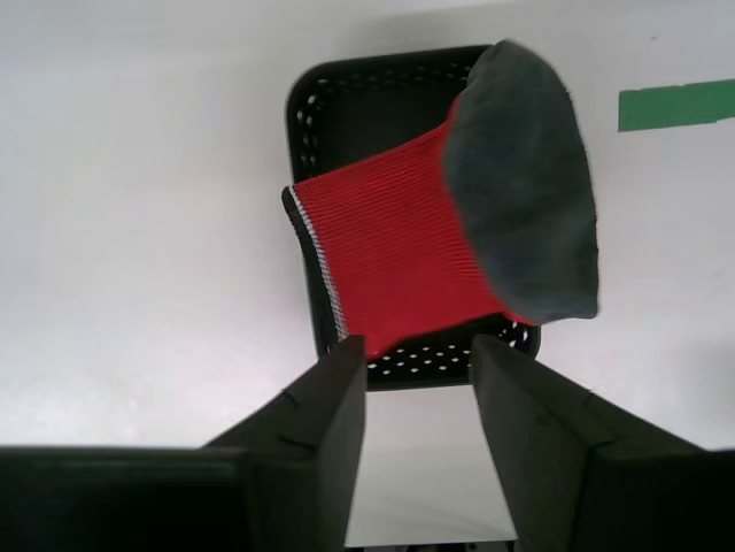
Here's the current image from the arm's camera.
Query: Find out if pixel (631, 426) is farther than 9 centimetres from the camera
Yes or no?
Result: No.
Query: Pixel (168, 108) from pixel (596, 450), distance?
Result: Approx. 29.6 centimetres.
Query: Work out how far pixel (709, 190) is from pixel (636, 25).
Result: Approx. 10.7 centimetres.
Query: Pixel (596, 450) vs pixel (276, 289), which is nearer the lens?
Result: Pixel (596, 450).
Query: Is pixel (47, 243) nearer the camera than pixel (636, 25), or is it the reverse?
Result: Pixel (636, 25).
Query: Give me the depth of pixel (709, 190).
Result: Approx. 27.0 centimetres.
